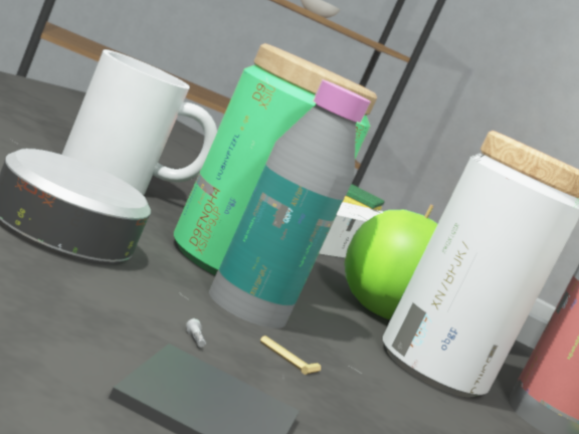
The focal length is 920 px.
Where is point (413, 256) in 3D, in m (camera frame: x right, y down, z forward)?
(0.084, 0.027, 0.617)

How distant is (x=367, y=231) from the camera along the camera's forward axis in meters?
0.638

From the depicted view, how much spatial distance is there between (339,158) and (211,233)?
10.7 cm

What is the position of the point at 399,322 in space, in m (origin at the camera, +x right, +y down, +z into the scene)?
(0.068, 0.066, 0.566)

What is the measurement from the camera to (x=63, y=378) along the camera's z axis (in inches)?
14.15

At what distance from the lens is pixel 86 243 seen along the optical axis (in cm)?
48.8

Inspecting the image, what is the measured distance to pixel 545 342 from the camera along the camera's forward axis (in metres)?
0.574

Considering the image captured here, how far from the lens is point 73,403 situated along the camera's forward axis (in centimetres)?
34.4

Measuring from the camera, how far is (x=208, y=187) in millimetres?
576

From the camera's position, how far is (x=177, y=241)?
23.23 inches

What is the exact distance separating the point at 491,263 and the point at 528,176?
2.16 inches

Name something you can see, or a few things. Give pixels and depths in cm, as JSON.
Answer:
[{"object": "can", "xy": [68, 207], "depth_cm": 47.9}, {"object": "mug", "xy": [134, 122], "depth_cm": 65.3}, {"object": "bolt", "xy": [195, 332], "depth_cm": 45.4}, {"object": "bottle", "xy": [291, 211], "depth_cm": 50.7}]

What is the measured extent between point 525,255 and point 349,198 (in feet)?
1.245

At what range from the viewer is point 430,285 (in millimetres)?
551
